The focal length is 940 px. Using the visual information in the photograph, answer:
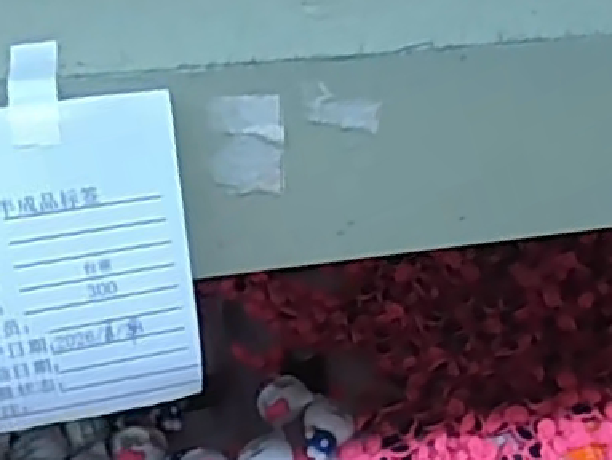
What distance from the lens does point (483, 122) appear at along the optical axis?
232 mm

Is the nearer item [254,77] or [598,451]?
[254,77]

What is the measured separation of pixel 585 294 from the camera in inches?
20.22

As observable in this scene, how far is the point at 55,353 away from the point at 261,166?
6.3cm

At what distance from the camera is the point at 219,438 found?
475 mm

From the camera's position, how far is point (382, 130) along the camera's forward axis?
22.8 centimetres

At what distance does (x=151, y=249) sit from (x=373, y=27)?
0.237 feet

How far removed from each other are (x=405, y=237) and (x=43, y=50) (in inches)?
3.83

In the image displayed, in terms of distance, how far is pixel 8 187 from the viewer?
8.11 inches

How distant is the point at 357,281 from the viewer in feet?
1.74

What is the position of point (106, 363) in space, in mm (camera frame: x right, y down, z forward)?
(-45, 30, 219)

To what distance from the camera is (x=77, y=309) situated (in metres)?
0.21

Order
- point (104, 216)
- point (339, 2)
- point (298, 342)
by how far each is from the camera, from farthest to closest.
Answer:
1. point (298, 342)
2. point (339, 2)
3. point (104, 216)

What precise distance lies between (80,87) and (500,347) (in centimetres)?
32.7

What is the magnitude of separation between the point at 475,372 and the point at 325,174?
0.877ft

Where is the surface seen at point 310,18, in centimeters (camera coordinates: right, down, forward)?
(0.2, -5.0, 22.9)

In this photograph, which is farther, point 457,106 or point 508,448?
point 508,448

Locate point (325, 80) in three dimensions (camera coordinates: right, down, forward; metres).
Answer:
(0.005, -0.034, 0.218)

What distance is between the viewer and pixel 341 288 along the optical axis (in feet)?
1.74

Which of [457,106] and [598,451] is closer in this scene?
[457,106]

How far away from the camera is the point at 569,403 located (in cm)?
45.7

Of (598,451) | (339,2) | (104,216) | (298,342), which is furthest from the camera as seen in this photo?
(298,342)

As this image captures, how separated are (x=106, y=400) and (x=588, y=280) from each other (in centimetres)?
36.2
